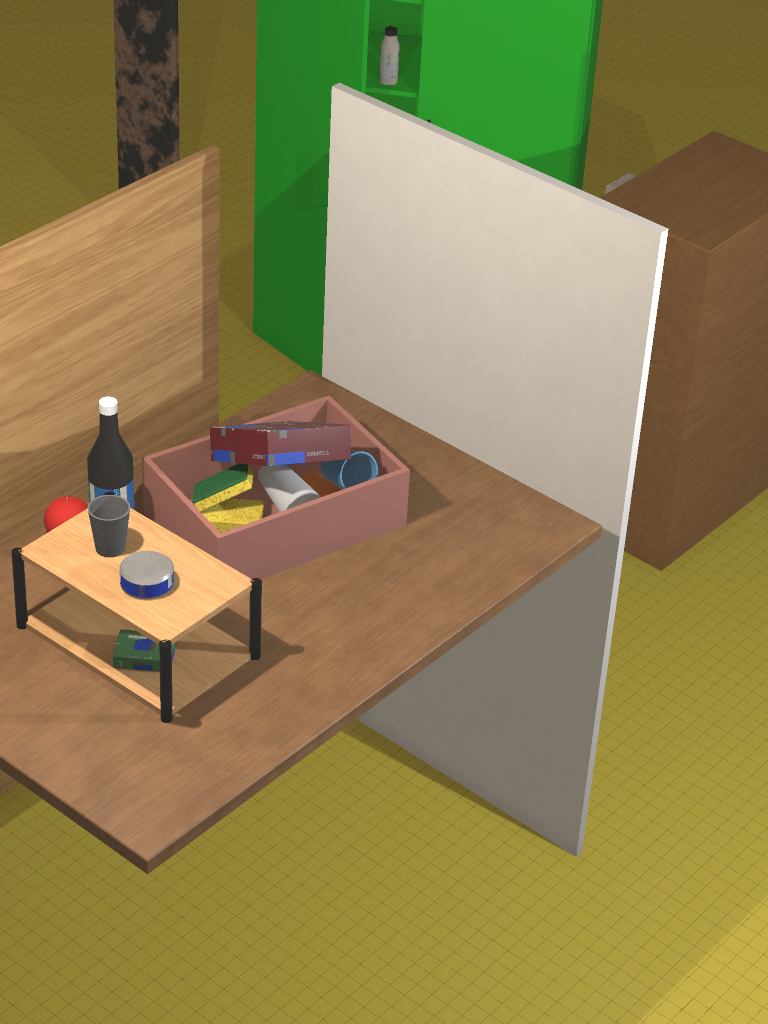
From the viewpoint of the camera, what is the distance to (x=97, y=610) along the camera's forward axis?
3.77 metres

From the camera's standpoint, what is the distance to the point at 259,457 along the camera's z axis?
382.8 centimetres

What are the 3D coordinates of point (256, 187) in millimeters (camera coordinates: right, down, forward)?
(-322, -819, 5772)

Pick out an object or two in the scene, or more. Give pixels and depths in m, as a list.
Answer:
- can [146, 574]: 3.561 m

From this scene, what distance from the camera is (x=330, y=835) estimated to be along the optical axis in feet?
15.07

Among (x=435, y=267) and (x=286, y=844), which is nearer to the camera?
(x=435, y=267)

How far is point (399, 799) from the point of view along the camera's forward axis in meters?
4.68

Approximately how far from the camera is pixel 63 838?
455.4 cm

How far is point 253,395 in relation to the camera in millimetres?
5814

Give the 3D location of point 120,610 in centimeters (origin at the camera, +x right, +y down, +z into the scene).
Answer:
(-40.8, 15.3, 354.4)

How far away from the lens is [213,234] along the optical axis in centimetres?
438.2

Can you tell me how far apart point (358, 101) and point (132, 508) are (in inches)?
32.74

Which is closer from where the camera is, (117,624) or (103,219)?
(117,624)

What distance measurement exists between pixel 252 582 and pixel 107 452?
360mm

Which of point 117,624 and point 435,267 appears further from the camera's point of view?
point 435,267

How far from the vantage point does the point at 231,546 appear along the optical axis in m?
3.78

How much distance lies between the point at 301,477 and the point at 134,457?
606mm

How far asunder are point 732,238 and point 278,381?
1.46 m
